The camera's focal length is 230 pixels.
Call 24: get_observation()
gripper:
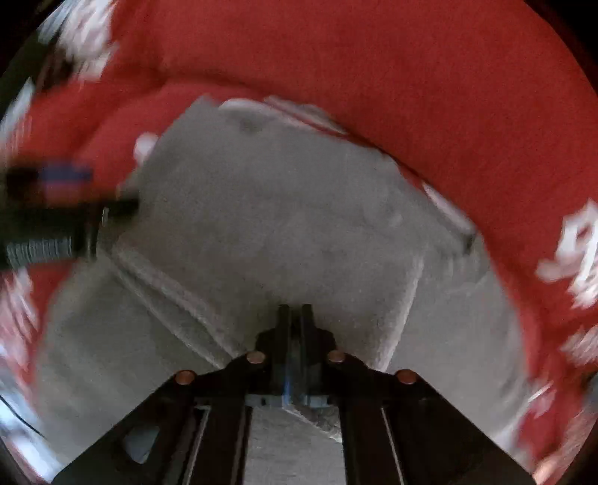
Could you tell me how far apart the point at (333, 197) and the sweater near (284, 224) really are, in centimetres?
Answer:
3.9 cm.
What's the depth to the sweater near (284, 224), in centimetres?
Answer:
14.1 cm.
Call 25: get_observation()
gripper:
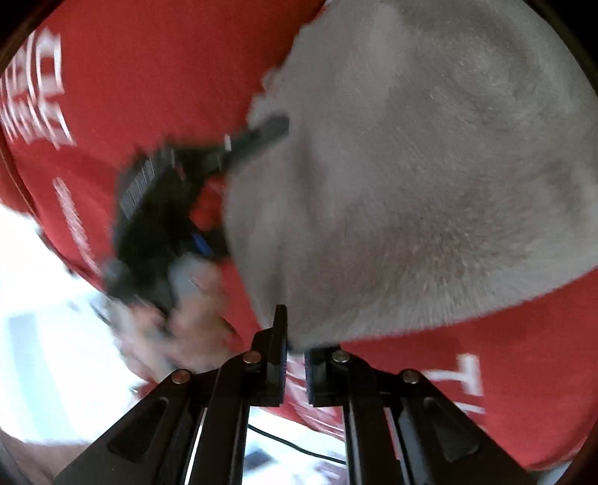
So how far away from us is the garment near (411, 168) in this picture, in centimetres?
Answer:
9.3 cm.
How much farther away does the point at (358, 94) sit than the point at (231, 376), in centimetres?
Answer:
4.9 cm.
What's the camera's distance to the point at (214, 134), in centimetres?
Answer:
25.6 cm.
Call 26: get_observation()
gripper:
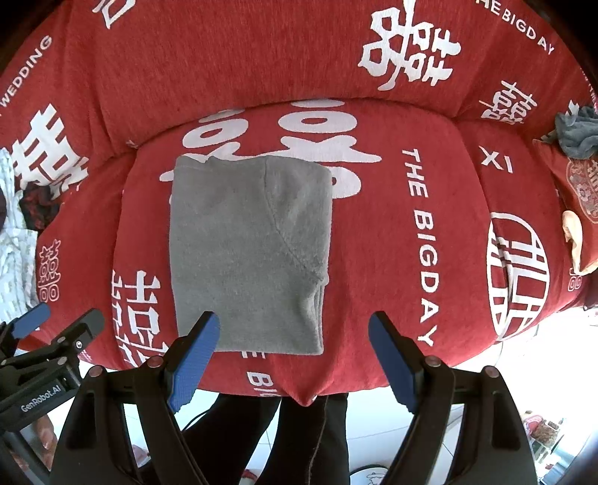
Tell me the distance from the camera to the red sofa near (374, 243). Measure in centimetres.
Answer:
30.6 cm.
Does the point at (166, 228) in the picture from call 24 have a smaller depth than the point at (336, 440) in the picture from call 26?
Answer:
Yes.
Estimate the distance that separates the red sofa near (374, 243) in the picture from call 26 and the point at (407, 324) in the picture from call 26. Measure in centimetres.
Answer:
12.8 cm.
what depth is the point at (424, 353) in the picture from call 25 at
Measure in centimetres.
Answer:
11.8 cm.
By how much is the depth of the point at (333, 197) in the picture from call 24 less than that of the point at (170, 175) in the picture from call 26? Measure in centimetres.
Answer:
20.9 cm.
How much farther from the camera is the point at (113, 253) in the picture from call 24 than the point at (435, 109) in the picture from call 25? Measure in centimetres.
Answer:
4.1 cm.
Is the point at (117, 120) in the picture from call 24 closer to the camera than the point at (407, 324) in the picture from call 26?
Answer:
Yes.
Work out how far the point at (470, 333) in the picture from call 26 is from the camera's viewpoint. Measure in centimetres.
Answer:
28.7 cm.
